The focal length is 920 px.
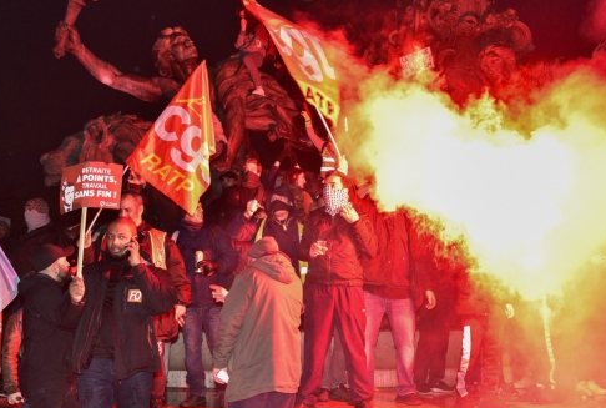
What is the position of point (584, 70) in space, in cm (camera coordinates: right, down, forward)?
(309, -147, 1004)

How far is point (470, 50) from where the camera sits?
12901 millimetres

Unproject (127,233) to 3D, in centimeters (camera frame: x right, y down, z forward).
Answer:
(-127, 22, 667)

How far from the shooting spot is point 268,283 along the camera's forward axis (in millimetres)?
6699

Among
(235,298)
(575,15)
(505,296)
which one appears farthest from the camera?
(575,15)

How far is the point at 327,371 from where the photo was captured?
931 centimetres

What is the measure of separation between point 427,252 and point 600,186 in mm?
2080

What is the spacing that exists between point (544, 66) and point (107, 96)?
310 inches

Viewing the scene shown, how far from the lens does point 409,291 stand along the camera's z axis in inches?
352

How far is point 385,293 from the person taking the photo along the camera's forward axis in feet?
29.1

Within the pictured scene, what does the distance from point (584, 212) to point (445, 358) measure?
214 centimetres

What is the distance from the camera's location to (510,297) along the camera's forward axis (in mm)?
9051

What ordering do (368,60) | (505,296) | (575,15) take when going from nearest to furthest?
(505,296) < (368,60) < (575,15)

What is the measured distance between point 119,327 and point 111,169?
5.01ft

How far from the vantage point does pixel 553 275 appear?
9405 mm

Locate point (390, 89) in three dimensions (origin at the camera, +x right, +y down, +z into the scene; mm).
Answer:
(937, -1223, 9764)

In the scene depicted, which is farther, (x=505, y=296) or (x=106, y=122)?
(x=106, y=122)

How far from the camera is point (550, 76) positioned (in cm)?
1086

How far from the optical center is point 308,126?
11.5 m

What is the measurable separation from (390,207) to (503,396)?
7.20 ft

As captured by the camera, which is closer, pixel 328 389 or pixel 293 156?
pixel 328 389

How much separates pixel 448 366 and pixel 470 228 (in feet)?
6.24

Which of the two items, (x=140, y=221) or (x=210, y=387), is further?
(x=210, y=387)
